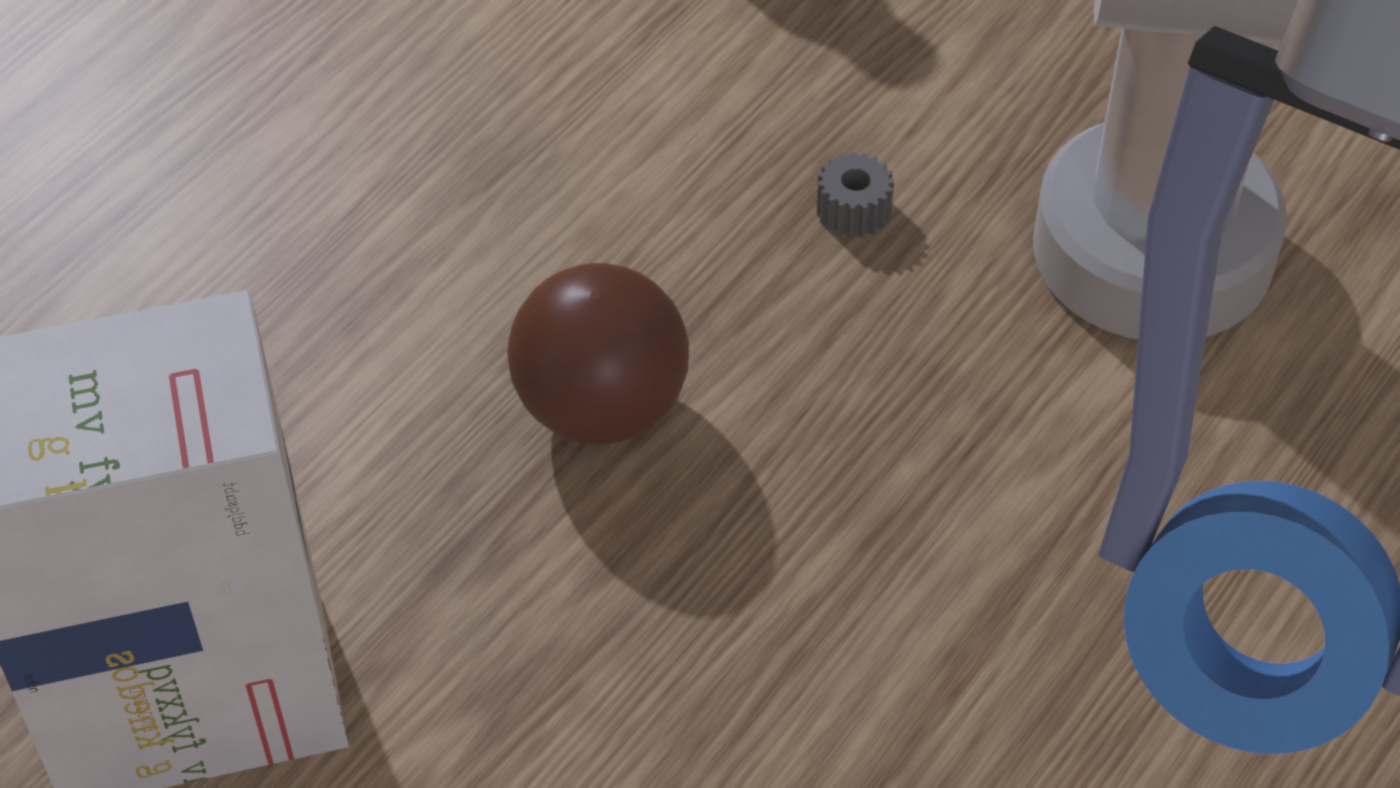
viewer distance to the ball at pixel (598, 353) (centimeters): 86
depth at the gear at pixel (854, 195) (centimeters): 96
distance from the spot at pixel (728, 470) to the spot at pixel (3, 688) (centimeters): 27
